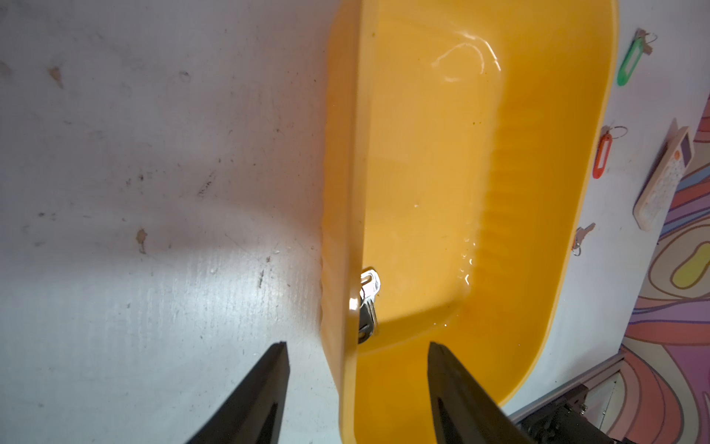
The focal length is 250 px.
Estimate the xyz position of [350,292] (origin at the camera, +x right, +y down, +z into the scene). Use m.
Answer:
(-0.002, 0.027, 0.096)

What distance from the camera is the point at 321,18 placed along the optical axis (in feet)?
0.408

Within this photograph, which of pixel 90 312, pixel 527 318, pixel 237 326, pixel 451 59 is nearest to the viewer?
pixel 90 312

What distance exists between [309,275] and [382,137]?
91 mm

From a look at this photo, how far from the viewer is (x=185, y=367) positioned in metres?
0.132

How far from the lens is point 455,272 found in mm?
213

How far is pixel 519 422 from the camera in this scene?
0.357m

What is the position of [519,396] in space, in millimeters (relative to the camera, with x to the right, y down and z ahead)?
(224, 227, 338)

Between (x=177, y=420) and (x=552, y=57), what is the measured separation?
296mm

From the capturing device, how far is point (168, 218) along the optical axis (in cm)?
11.4

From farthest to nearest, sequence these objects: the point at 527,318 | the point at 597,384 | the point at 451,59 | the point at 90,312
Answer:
the point at 597,384, the point at 527,318, the point at 451,59, the point at 90,312

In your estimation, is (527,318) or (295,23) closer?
(295,23)

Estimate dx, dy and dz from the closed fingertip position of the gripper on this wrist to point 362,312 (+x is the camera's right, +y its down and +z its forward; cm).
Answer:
(0.4, 1.0, 7.6)

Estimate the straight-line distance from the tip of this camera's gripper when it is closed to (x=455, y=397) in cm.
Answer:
3.8

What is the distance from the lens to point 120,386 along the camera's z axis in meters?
0.120

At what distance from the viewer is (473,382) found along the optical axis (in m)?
0.074

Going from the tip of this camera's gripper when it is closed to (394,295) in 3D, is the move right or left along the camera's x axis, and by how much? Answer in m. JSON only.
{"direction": "right", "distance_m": 0.029}

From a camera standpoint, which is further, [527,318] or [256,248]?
[527,318]

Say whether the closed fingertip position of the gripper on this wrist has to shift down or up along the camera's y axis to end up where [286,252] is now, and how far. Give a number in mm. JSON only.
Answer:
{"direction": "up", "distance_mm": 32}

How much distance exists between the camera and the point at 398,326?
0.639 ft

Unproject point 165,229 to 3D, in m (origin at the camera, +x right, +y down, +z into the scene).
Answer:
(-0.088, 0.005, 0.114)

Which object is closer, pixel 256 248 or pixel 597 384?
pixel 256 248

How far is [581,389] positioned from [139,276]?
0.652 meters

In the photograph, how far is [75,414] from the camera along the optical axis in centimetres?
11.4

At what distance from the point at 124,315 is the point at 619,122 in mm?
490

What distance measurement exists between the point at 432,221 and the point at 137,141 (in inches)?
6.81

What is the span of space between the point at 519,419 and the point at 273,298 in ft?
1.369
